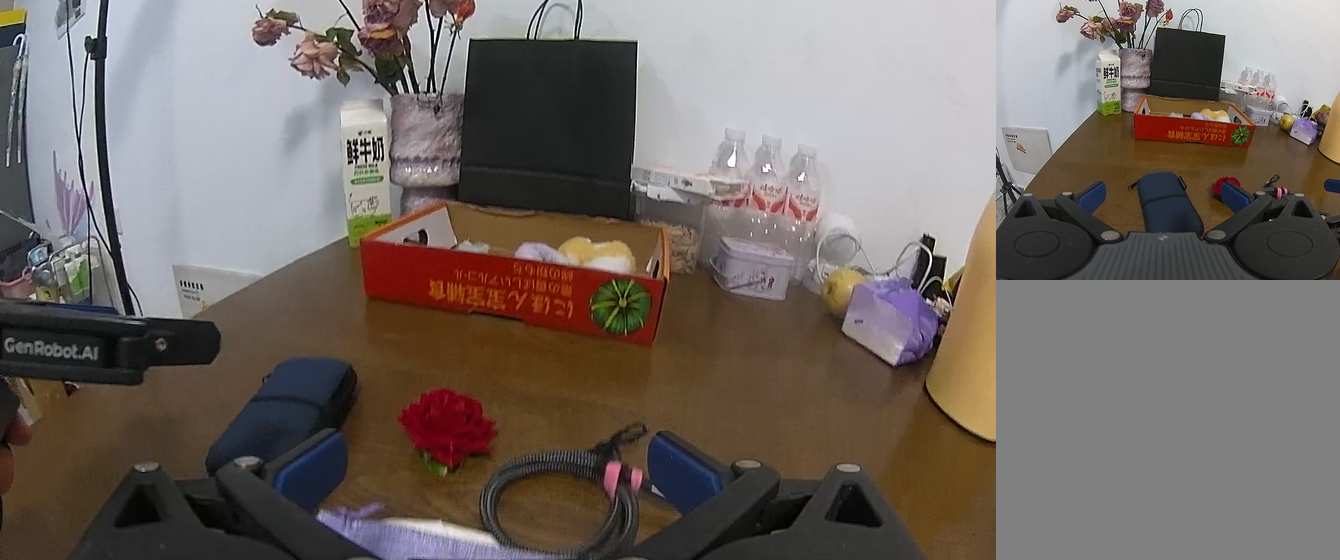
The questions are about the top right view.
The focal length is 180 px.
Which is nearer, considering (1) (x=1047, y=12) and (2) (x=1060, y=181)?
(2) (x=1060, y=181)

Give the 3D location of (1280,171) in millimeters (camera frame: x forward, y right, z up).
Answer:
(388, 283, -79)

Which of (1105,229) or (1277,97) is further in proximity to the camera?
(1277,97)

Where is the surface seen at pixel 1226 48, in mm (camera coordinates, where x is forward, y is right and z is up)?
(677, 255, 394)

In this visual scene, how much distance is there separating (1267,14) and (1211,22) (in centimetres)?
29.2

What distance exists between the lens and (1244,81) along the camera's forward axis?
0.720 m

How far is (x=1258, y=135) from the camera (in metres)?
0.586

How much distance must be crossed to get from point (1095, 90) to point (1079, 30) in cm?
29.3

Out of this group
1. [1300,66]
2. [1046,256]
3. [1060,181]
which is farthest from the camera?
[1300,66]

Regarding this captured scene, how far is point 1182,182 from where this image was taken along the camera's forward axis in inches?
11.60

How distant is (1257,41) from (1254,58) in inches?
3.37

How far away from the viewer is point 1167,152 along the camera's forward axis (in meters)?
0.430

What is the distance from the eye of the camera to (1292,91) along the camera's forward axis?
2.470ft

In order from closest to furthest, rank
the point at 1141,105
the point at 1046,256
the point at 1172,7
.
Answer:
1. the point at 1046,256
2. the point at 1141,105
3. the point at 1172,7

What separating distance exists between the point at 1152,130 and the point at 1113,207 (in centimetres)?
24.2

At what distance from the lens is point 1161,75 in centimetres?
62.8

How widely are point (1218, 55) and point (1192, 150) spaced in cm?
37.5

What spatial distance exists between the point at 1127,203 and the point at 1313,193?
41.1 cm

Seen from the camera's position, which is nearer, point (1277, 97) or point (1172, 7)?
point (1172, 7)

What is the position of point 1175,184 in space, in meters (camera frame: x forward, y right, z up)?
(0.286, 0.013, -0.072)

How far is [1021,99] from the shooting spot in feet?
2.406

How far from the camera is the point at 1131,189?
0.997 ft

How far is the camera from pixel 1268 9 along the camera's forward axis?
575mm
